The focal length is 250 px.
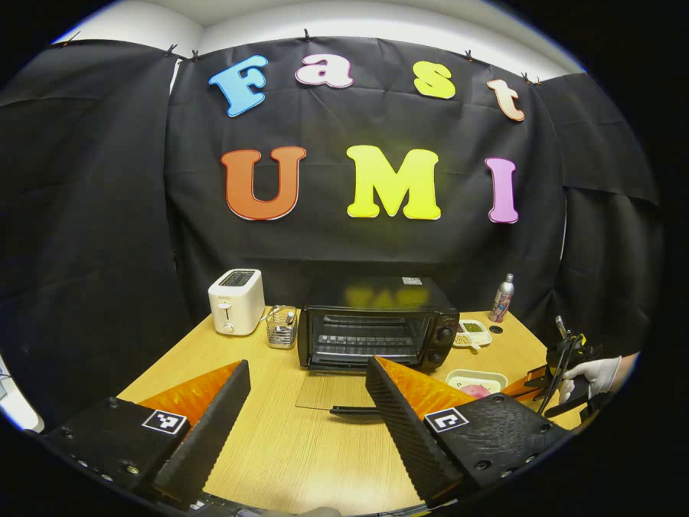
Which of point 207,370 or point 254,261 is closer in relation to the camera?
point 207,370

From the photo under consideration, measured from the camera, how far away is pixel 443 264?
821 millimetres

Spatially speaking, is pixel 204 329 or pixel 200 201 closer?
pixel 204 329

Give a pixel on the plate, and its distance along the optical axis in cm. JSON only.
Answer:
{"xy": [473, 376], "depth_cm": 44.3}

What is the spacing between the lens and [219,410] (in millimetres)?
79

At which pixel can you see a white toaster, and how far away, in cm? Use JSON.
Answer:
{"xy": [236, 301], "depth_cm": 55.9}

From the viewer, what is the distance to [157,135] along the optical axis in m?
0.562

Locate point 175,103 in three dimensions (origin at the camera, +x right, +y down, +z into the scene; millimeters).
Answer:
(-620, -702, 587)

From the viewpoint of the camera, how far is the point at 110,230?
18.49 inches

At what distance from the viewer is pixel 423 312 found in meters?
0.437

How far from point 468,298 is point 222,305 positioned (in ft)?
2.797

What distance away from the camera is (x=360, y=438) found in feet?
1.009

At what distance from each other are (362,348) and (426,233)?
19.74 inches

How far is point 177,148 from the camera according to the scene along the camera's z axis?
2.137ft

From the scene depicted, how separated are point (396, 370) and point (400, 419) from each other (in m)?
0.040

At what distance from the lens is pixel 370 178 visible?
796 millimetres

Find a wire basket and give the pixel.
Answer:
[282, 328]

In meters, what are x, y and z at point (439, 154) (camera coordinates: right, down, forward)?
(0.360, -0.429, 0.780)

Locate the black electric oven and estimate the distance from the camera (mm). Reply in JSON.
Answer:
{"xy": [377, 324], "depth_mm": 613}

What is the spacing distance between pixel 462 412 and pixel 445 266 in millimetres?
817

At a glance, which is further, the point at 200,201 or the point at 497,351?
the point at 200,201
